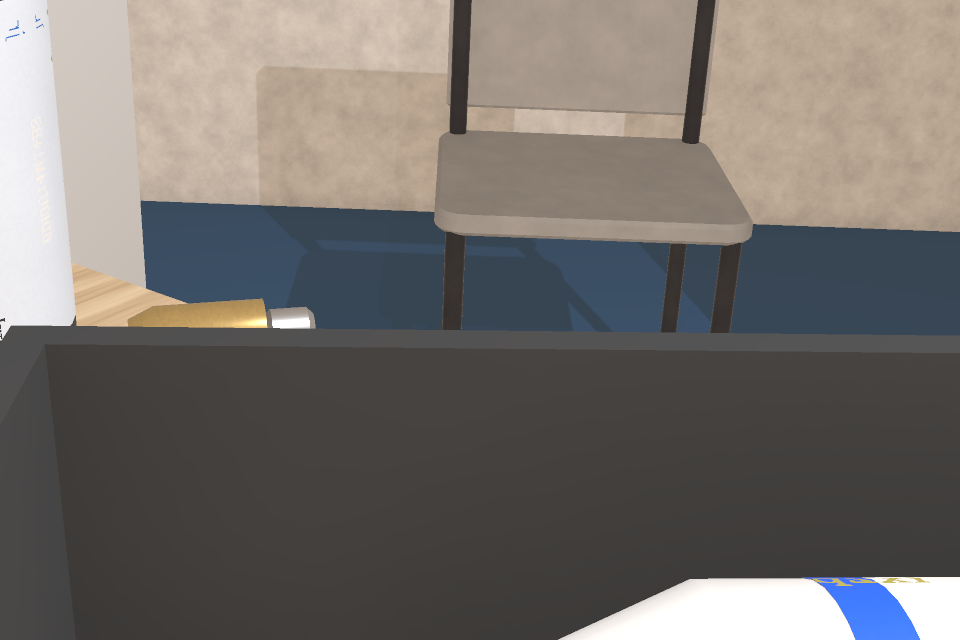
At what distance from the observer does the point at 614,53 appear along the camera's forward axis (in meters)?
2.043

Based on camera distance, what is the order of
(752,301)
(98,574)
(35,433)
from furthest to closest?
(752,301) → (98,574) → (35,433)

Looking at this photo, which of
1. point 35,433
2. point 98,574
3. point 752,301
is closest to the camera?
point 35,433

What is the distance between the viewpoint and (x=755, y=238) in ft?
9.951

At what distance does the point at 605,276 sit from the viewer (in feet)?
9.107

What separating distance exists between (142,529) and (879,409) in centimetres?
12.4

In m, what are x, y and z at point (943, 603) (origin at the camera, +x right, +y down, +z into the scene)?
(0.064, 0.039, 0.177)

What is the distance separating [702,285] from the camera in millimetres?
2754

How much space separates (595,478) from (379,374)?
0.135 feet

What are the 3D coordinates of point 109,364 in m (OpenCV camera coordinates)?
(-0.058, 0.007, 0.202)

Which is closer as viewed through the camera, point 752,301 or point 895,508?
point 895,508

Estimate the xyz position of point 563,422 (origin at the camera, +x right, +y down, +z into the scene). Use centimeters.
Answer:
(1.4, 1.7, 21.2)

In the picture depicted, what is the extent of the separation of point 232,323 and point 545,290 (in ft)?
7.696

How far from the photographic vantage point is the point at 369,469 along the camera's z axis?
0.213 meters

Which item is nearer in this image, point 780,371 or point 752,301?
point 780,371

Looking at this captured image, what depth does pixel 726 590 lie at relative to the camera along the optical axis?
180mm

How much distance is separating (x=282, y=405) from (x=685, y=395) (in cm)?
6.6

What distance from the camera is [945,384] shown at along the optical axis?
0.214m

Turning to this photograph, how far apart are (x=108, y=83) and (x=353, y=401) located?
3.513 ft

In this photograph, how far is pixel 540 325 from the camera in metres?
2.529

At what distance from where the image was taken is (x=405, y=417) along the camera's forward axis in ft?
0.687

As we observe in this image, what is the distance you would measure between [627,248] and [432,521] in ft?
9.010

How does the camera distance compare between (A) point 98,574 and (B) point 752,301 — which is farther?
(B) point 752,301
